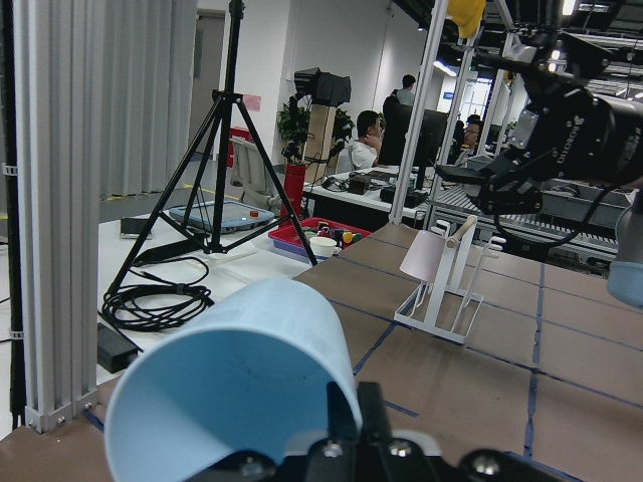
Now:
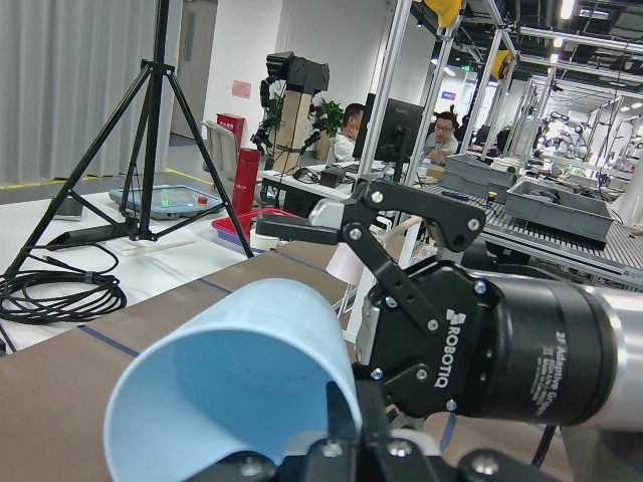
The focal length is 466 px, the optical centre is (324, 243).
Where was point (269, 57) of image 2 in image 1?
[297, 74]
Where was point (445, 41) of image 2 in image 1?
[467, 51]
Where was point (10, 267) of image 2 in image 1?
[113, 283]
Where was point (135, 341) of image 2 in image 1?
hidden
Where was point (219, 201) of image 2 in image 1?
[269, 214]
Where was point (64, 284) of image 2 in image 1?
[161, 296]
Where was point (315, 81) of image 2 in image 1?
[340, 94]
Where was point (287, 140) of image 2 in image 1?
[316, 151]
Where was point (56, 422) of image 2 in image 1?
hidden
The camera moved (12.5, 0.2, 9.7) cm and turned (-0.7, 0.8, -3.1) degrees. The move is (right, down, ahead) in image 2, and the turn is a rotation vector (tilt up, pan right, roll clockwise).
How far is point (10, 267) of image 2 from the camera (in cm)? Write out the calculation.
Same point in image 1: (113, 283)
Lens distortion: small
With the camera's turn undone = (113, 283) rotated by (0.7, -0.8, 3.1) degrees = (104, 266)
Parallax in x = 104 - 10 = 94 px
Pixels from centre = 104 - 324 = -220 px
Depth = (focal length * move right - pixels from centre * move ahead) / parallax = (466 * 12.5 - (-220) * 9.7) / 94 = (5825 - (-2134)) / 94 = 7959 / 94 = 84.7 cm
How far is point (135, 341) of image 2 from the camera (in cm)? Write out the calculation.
Same point in image 1: hidden, so can't triangulate
Depth ~ 61.7 cm
